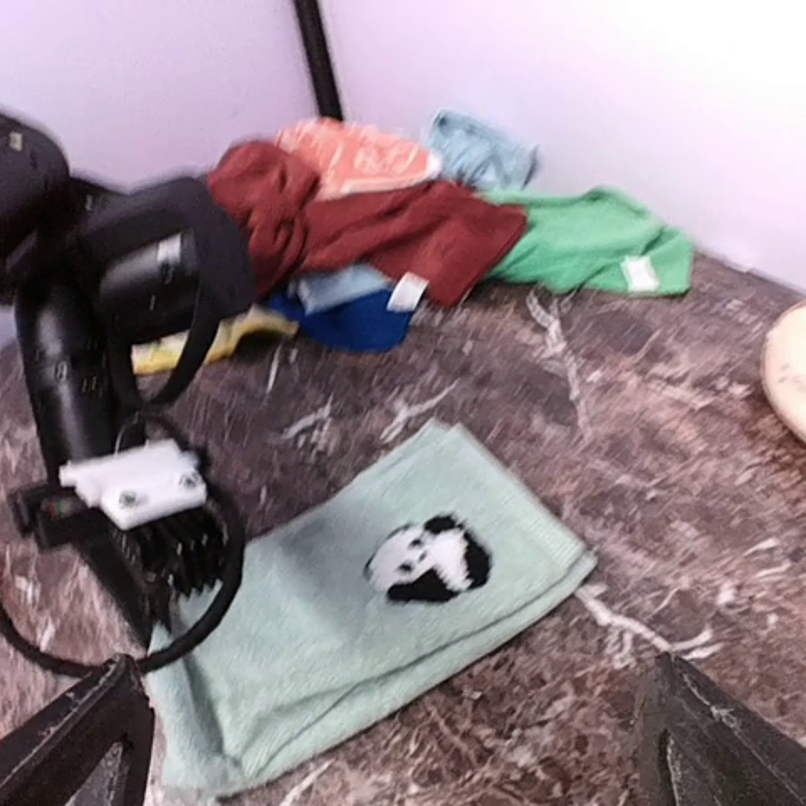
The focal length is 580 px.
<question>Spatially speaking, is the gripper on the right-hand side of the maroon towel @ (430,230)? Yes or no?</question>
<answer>No.</answer>
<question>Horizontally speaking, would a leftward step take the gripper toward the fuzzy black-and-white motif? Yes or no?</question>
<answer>No.</answer>
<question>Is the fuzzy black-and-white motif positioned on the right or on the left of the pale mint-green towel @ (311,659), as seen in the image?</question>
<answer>Right.</answer>
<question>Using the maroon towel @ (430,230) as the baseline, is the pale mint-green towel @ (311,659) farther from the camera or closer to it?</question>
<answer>Closer.</answer>
